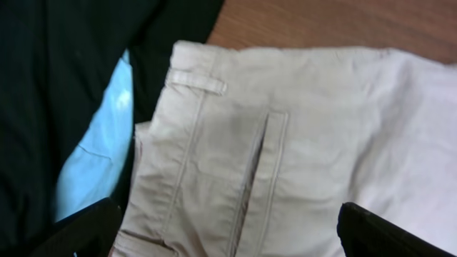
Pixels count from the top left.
Drag the black garment at column 66, row 38 horizontally toward the nearest side edge of the frame. Which of its sides is at the back, left or right?

right

Between the black garment at column 66, row 38 and the image centre, which has the smaller pixel x-coordinate, the centre or the object?

the object

